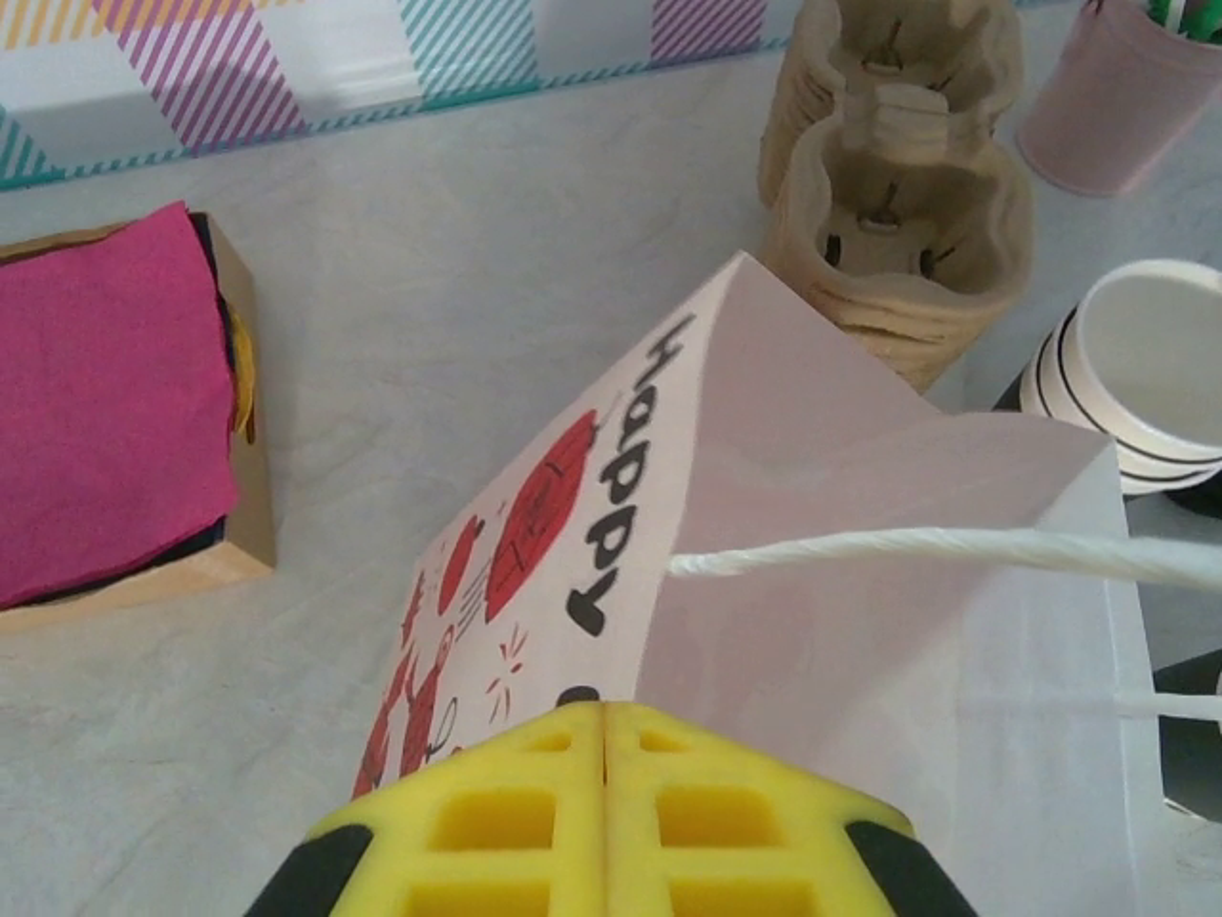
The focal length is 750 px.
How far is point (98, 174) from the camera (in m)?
0.527
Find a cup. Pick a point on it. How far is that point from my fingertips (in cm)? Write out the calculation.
Where the fingertips would meet: at (606, 745), depth ≈ 9.3 cm
Cup: at (1131, 86), depth ≈ 43.6 cm
Forward = object depth - fingertip depth = 43.6 - 9.3 = 34.3 cm
Right of the fingertips ≈ 31.1 cm
Down from the fingertips ≈ -25.5 cm
Total distance = sqrt(forward^2 + right^2 + down^2) = sqrt(34.3^2 + 31.1^2 + (-25.5)^2) = 52.9 cm
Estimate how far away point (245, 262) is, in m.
0.487
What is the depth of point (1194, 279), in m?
0.304
